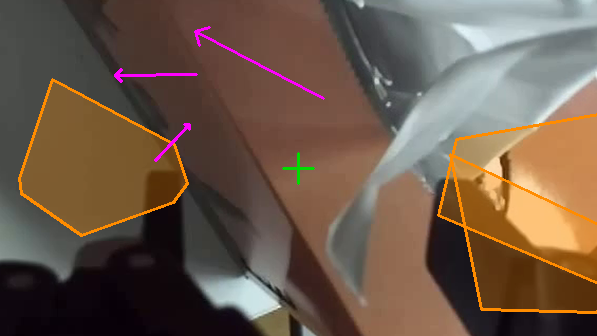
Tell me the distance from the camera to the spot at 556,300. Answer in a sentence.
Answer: The camera is 4.7 in from the spot at 556,300.
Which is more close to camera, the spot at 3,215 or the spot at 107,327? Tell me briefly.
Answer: The spot at 107,327, I think.
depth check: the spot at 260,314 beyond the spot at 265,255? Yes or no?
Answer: yes
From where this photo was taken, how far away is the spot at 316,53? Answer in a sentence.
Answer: That's 8.6 in.
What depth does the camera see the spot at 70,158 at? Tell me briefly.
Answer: About 12.6 in.
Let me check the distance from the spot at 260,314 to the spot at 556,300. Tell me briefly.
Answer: Straight line: 11.3 in.
